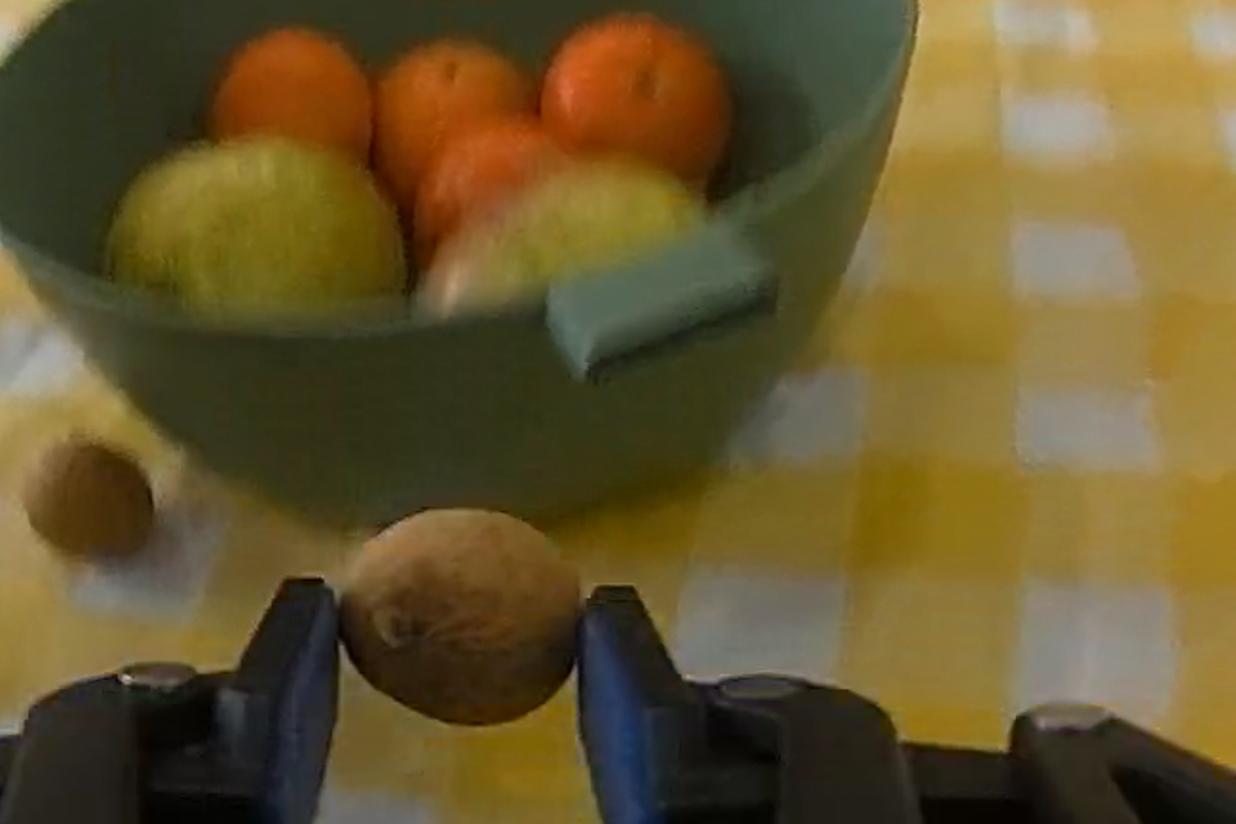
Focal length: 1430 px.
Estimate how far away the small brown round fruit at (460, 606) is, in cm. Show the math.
Physical size ≈ 2.3 cm
Endpoints: (447, 723), (471, 510)
Size in pixels = √((471 − 447)² + (723 − 510)²) = 214 px
Depth = focal length × physical size ÷ size in pixels = 1430 × 2.3 ÷ 214 = 15.4 cm
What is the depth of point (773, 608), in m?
0.252
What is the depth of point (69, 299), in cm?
23.4
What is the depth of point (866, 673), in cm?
23.7
